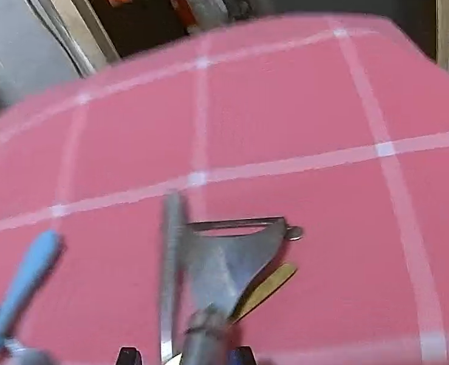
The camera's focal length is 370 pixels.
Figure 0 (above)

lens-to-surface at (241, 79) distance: 10 inches.
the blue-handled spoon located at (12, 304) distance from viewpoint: 7 inches.
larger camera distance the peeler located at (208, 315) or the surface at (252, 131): The surface at (252, 131).
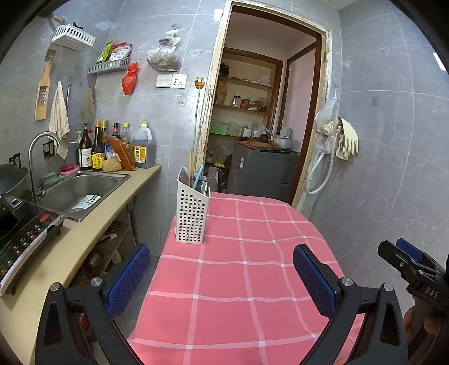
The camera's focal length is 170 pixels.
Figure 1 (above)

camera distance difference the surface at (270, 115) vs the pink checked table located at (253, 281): 66 inches.
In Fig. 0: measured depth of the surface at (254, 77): 10 inches.
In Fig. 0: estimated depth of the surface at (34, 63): 26 inches.
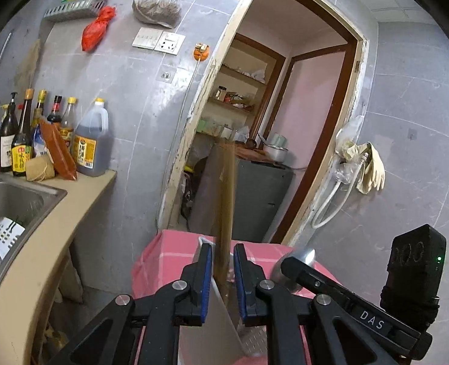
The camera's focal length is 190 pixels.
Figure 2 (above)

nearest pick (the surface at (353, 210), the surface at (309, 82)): The surface at (353, 210).
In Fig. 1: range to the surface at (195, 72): 30 inches.
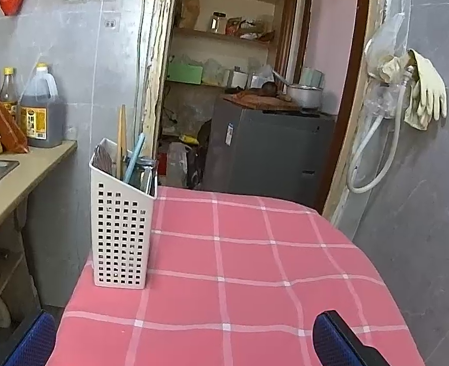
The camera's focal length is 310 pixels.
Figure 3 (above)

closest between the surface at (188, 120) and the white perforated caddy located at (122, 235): The white perforated caddy located at (122, 235).
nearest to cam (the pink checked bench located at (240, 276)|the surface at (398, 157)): The pink checked bench located at (240, 276).
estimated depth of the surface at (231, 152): 57 inches.
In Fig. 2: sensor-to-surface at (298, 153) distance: 53 inches.
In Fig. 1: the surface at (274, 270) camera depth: 15 inches.
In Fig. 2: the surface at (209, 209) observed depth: 53 inches.
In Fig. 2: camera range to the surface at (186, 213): 70 inches.
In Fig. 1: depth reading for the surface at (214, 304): 10 inches.
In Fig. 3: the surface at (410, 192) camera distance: 35 inches.
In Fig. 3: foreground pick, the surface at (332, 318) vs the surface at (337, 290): The surface at (332, 318).
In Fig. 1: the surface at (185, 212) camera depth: 15 inches.
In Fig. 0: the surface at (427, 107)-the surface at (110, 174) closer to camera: The surface at (427, 107).
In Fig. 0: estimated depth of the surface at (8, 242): 9 inches.
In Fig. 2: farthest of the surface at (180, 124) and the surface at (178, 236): The surface at (180, 124).
